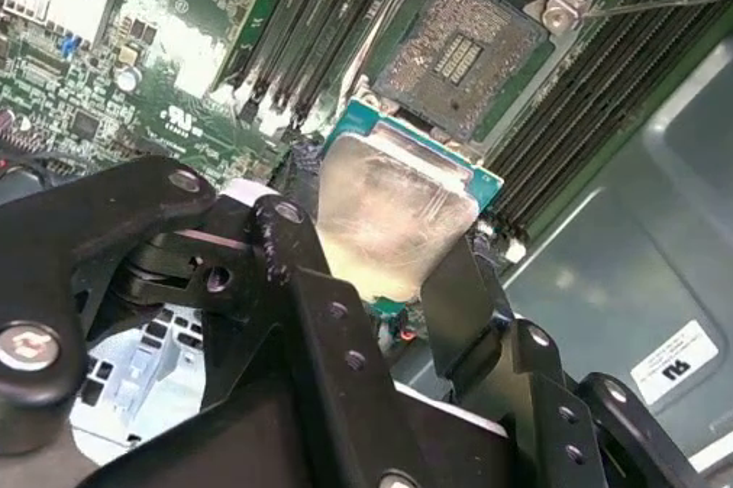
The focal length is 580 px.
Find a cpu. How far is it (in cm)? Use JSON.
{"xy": [394, 210], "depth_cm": 14.5}
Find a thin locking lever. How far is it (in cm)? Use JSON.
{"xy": [688, 0], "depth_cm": 22.6}
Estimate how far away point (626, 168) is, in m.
0.261
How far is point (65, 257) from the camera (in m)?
0.075
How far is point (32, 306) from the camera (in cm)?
6.5
